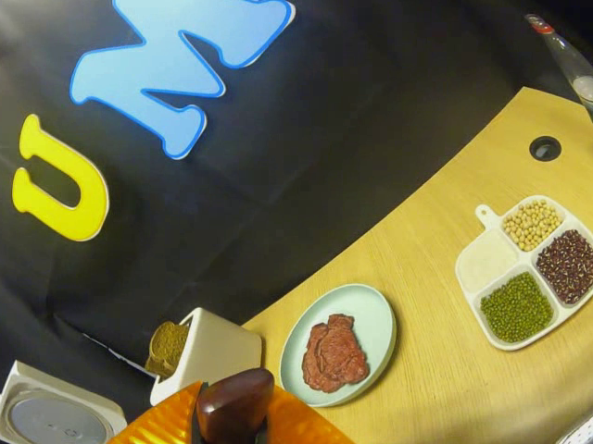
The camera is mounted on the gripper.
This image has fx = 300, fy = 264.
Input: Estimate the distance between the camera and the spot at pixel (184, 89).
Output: 382 mm
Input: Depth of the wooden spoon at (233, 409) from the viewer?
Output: 79 mm
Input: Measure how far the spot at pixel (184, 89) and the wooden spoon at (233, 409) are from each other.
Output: 449 mm
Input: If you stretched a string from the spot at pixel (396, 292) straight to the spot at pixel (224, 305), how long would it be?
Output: 402 mm
